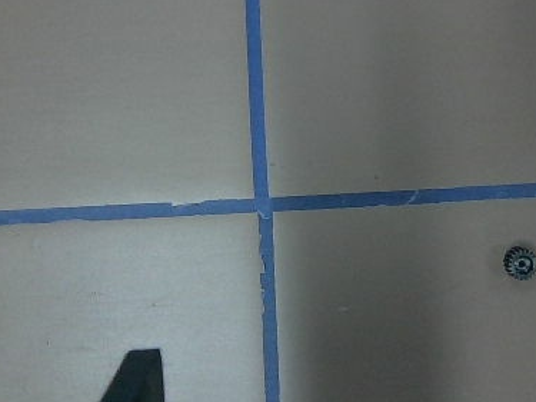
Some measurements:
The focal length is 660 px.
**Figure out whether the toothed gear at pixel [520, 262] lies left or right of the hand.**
It's right for the toothed gear at pixel [520, 262].

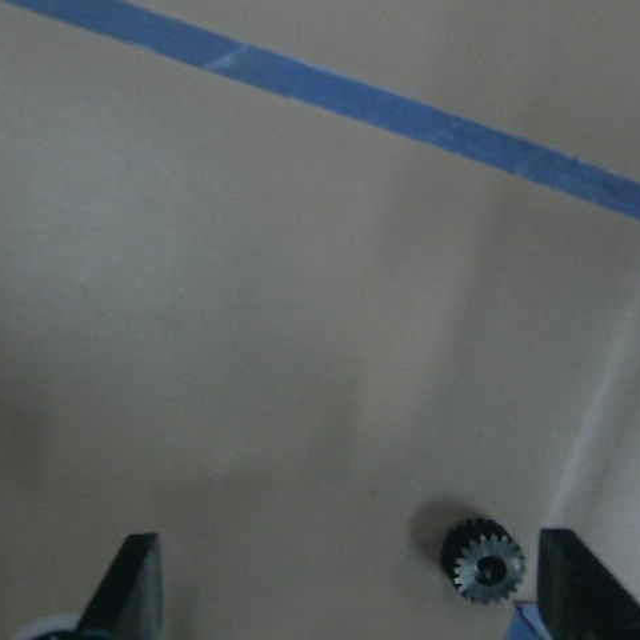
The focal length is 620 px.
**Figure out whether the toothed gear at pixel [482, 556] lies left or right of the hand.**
It's right for the toothed gear at pixel [482, 556].

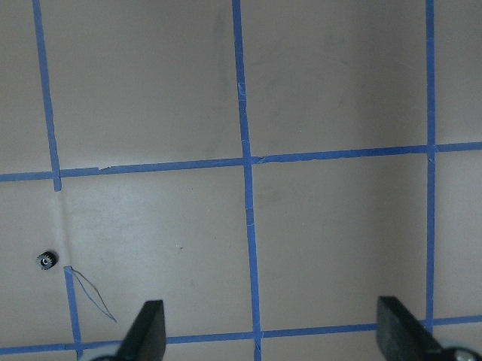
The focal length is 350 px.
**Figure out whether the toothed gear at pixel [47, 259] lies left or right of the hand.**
It's left for the toothed gear at pixel [47, 259].

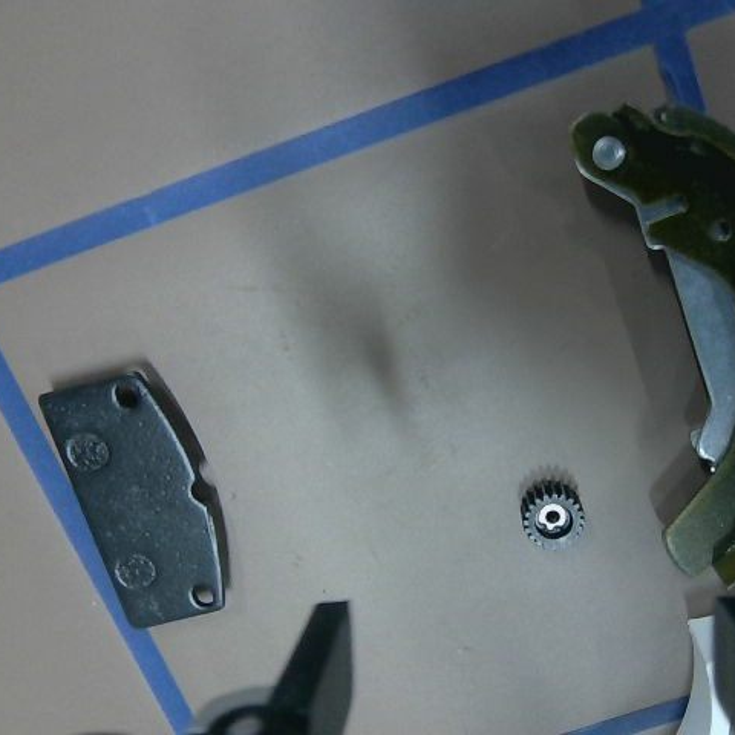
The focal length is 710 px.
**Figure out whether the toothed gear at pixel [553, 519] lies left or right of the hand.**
It's right for the toothed gear at pixel [553, 519].

